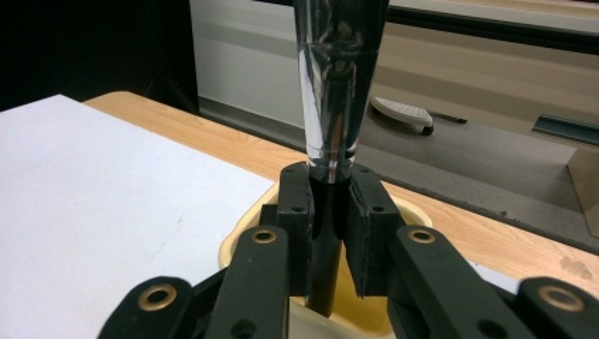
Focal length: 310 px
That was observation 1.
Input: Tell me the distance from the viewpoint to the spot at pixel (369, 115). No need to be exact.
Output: The spot at pixel (369, 115) sits about 193 cm away.
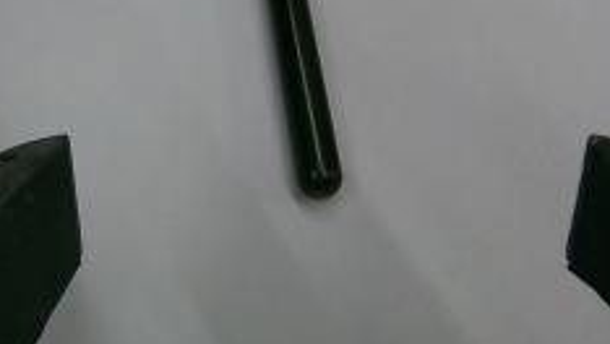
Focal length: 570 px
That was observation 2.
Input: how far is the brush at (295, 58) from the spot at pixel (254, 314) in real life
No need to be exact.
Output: approx 7 cm
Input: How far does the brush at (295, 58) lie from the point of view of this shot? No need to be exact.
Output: Depth: 15 cm.
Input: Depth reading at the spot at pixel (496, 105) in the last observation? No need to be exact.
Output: The camera is 17 cm from the spot at pixel (496, 105) in the last observation.
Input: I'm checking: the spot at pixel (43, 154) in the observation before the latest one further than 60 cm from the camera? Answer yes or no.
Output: no
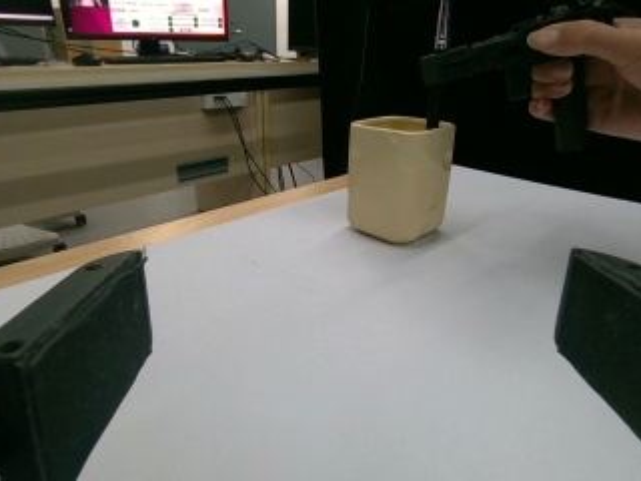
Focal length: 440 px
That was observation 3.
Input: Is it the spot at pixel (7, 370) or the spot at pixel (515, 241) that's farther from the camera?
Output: My answer is the spot at pixel (515, 241).
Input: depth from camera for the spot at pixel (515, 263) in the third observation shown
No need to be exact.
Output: Close to 39 cm.
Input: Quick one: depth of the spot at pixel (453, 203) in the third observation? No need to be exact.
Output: Close to 54 cm.
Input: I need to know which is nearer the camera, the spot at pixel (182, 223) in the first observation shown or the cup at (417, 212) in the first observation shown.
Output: The cup at (417, 212) in the first observation shown, I think.
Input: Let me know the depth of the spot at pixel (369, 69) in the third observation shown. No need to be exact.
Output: Around 147 cm.
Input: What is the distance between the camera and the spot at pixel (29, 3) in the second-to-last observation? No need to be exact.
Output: Somewhere near 15 cm.
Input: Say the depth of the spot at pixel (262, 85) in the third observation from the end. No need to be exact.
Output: Looks like 155 cm.
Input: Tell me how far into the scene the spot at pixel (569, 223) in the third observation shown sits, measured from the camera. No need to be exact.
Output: Approximately 48 cm.
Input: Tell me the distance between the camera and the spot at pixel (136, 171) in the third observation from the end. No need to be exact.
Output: Roughly 34 cm from the viewpoint.
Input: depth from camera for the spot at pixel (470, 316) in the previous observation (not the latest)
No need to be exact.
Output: Close to 14 cm.
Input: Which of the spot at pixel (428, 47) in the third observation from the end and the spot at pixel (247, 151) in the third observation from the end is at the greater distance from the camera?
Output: It's the spot at pixel (428, 47) in the third observation from the end.
